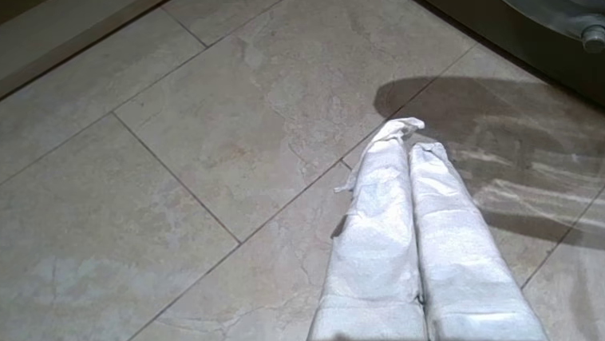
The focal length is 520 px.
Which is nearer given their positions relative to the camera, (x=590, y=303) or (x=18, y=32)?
(x=590, y=303)

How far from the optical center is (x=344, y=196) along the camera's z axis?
2.670 ft

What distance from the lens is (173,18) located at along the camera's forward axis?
1.022 metres

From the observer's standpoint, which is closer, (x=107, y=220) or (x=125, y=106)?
(x=107, y=220)

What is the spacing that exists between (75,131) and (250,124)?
0.927ft

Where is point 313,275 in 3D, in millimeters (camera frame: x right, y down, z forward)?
(18, 150, 749)

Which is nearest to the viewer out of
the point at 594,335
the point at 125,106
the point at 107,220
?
the point at 594,335

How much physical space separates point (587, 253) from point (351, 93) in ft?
1.514

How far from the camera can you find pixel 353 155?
2.779 feet

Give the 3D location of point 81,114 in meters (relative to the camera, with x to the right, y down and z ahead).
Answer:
(-0.362, -0.092, 0.916)

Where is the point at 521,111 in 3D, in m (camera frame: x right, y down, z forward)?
(0.383, -0.103, 0.879)

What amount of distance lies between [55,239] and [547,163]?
769 millimetres

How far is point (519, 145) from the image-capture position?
2.769 feet

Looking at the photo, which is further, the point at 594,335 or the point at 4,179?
the point at 4,179

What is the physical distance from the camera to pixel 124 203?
0.827 meters

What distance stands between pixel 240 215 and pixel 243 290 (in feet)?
0.387

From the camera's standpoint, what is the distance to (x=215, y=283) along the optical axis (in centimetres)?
75.4

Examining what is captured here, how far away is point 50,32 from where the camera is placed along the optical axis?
0.960 meters

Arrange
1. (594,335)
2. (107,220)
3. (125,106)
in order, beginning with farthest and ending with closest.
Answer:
(125,106), (107,220), (594,335)

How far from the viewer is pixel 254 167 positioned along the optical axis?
84.7cm

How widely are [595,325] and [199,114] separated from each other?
69.5 centimetres

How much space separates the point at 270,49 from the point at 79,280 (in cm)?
50.0

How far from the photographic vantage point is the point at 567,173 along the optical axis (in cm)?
81.3
